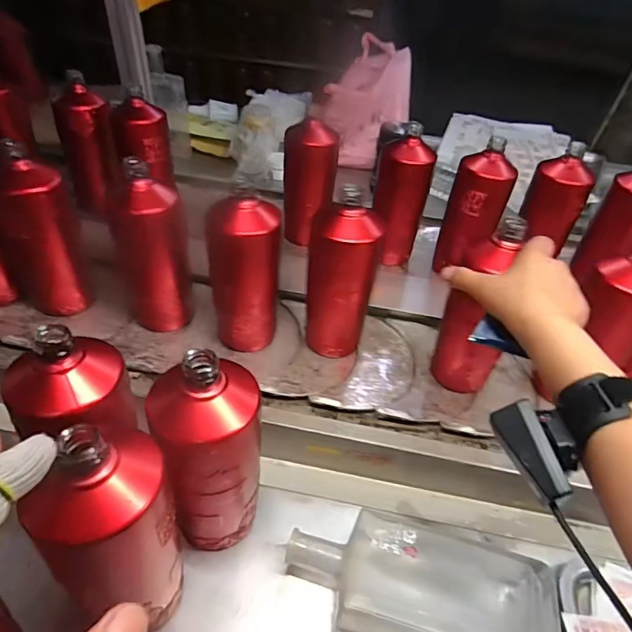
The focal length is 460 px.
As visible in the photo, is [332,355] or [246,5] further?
[246,5]

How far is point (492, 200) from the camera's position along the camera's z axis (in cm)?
64.6

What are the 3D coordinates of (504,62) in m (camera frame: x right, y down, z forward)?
(0.646, -0.869, 1.569)

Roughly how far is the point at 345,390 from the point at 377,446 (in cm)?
7.8

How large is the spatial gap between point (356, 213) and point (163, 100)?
0.678m

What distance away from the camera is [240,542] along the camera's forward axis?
42.8 cm

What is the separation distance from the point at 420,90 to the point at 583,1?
0.589 metres

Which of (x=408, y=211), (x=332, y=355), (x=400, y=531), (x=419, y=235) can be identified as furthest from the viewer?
(x=419, y=235)

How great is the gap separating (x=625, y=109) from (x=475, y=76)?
0.704 metres

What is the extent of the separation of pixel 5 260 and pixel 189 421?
17.36 inches

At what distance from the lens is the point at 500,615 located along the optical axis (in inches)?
14.73

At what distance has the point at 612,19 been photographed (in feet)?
4.186

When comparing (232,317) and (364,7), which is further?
(364,7)

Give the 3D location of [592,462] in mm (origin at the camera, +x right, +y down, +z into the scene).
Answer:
(174, 92, 283)

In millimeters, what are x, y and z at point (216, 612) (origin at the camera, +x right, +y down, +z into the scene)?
(-83, 248, 381)

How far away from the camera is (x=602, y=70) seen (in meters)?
1.332

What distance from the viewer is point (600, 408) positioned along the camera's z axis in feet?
0.942

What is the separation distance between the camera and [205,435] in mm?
326

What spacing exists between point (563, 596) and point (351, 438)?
23.9 centimetres

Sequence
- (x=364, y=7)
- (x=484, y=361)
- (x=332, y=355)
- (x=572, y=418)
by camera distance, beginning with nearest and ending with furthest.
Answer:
(x=572, y=418) < (x=484, y=361) < (x=332, y=355) < (x=364, y=7)

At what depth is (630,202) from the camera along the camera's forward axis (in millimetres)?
634

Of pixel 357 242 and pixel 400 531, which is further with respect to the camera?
pixel 357 242

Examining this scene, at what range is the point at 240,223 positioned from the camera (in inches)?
19.07
